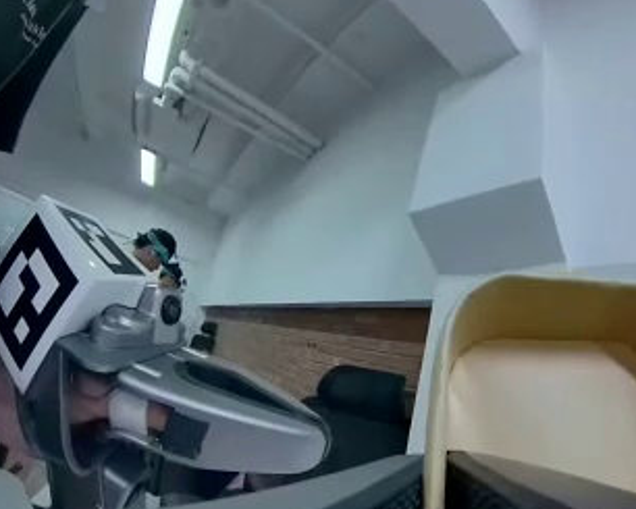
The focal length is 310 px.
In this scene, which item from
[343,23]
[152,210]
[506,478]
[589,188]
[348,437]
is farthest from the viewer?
[152,210]

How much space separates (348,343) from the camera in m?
1.505

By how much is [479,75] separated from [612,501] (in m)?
1.089

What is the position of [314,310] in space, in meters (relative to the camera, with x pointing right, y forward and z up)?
(-0.026, 1.928, -0.333)

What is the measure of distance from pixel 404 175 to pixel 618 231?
0.969 meters

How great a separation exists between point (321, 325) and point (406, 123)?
117.9 cm

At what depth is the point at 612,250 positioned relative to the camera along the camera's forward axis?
0.457m

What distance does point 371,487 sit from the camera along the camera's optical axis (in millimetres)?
75

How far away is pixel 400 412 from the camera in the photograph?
0.921 meters

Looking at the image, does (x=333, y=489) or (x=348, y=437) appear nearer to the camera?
(x=333, y=489)

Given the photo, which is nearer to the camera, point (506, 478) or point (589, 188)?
point (506, 478)

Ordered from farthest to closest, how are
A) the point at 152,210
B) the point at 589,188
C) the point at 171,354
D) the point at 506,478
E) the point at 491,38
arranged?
1. the point at 152,210
2. the point at 491,38
3. the point at 589,188
4. the point at 171,354
5. the point at 506,478

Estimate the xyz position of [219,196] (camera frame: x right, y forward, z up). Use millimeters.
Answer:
(-1462, 4904, 852)

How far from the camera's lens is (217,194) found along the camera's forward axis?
15.955 feet

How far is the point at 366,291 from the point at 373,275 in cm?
7.2

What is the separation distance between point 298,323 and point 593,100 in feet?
6.305

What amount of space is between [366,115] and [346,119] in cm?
35.2

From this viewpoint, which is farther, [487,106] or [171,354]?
[487,106]

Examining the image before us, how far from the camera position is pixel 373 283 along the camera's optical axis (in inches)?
49.08

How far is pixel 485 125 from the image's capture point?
72.2cm

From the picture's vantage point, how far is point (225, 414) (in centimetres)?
13.4

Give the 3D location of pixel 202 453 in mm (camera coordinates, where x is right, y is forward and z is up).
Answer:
(-56, 128, -84)

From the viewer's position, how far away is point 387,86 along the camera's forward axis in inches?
77.81
